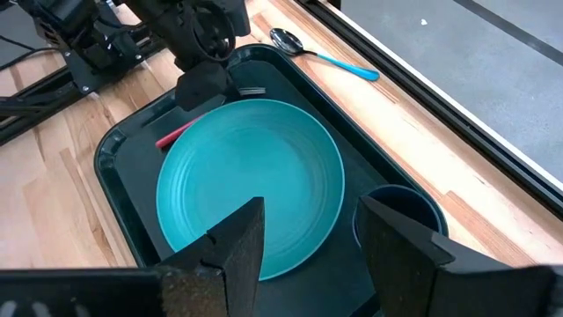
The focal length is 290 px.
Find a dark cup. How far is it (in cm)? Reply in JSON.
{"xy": [399, 197], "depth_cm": 31.1}
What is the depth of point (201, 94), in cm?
34.3
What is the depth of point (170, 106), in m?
0.480
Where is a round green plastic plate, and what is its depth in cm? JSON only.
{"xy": [257, 151], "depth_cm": 42.8}
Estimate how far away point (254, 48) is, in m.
0.505
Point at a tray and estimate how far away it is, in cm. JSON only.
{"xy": [325, 289], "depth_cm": 35.1}
